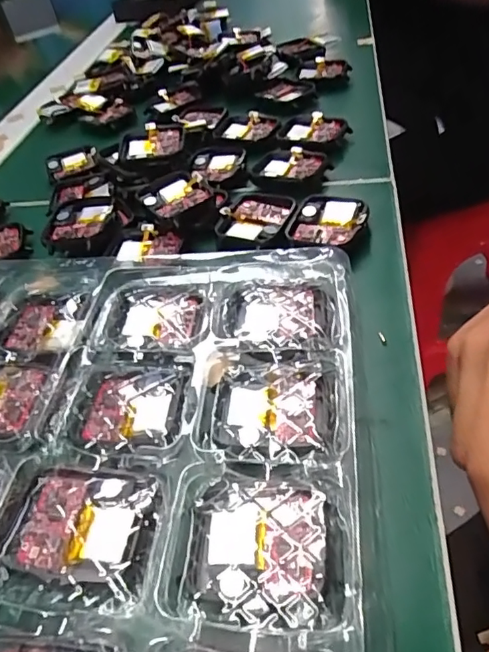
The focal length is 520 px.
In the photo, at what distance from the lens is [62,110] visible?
43.0 centimetres

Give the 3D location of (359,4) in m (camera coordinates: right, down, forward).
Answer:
(0.132, -0.368, 0.590)

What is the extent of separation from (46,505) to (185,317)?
97 millimetres

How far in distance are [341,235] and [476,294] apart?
1.093 m

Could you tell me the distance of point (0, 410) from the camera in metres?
0.210

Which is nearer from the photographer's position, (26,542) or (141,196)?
(26,542)

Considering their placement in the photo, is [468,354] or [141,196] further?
[141,196]

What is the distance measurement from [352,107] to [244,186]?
0.426 ft

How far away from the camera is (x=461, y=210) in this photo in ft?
2.595

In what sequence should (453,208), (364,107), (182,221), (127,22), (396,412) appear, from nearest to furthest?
1. (396,412)
2. (182,221)
3. (364,107)
4. (127,22)
5. (453,208)

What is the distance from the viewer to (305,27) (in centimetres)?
92.0

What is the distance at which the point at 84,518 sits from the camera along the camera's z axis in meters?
0.173

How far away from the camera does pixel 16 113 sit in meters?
0.468

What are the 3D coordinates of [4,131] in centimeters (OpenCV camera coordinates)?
(-20.9, -17.0, 44.8)

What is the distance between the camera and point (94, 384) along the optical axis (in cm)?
20.5

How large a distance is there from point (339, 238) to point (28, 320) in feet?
0.516

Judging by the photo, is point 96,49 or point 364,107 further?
point 96,49

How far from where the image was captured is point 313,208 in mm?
277

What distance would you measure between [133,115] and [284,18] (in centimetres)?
57.3

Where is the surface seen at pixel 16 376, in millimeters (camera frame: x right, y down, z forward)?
(-96, 21, 217)

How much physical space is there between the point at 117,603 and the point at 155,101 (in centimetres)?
38.4

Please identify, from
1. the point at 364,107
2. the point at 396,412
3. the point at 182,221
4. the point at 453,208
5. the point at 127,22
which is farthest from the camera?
the point at 453,208

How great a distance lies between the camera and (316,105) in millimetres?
395
